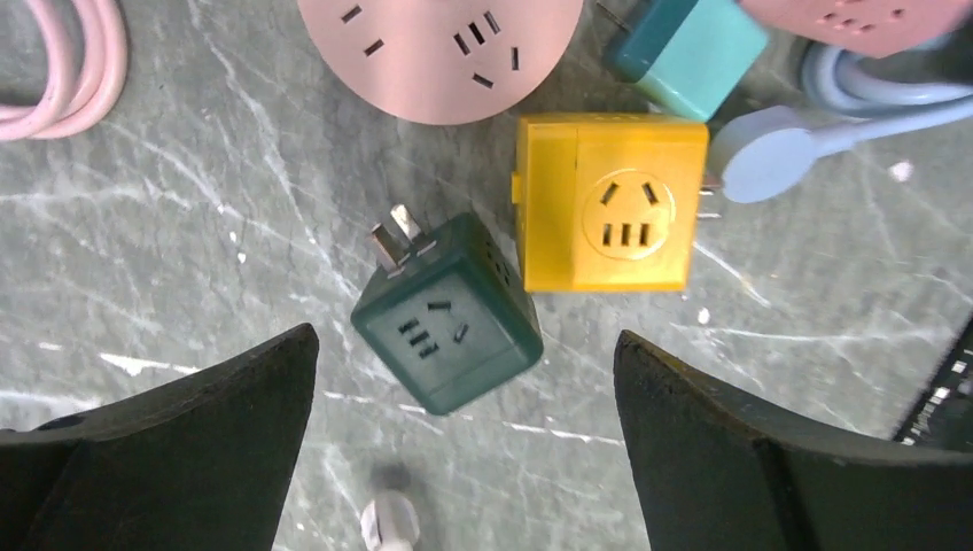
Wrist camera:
Which side would I find the pink round socket block at pixel <441, 60> on relative to my fingers, left or right?
Answer: left
Please report the distance between the lens and the green socket cube. I need it in inches.
Answer: ~7.2 inches
State the lateral offset of the green socket cube with respect to the gripper tips. I need it in inches.
Answer: left by 0.4 inches
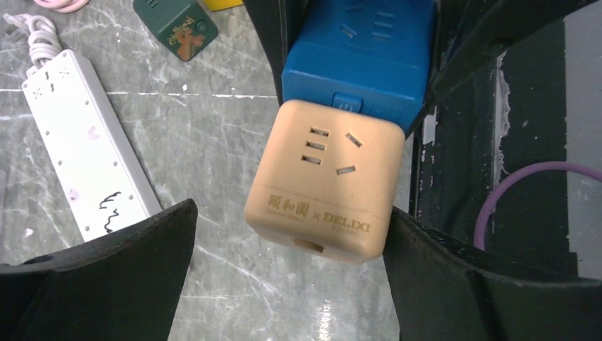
Which side would I find the white power strip at pixel <109, 195> on relative to my fingers, left or right?
Answer: left
Please report the distance between the lens and the white power strip at pixel <109, 195>. I need it in inches.
Answer: ~12.4 inches
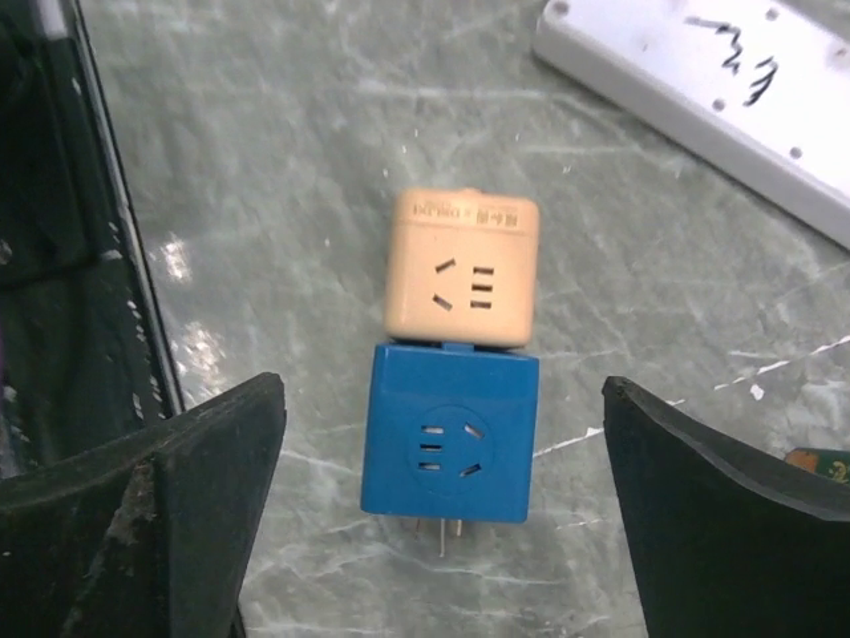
Which side would I find the white power strip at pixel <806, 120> on relative to my fingers, left or right?
Answer: right
Please report the distance between the lens and the tan cube at pixel <466, 231>. I need it in inches.
Answer: ~8.5 inches
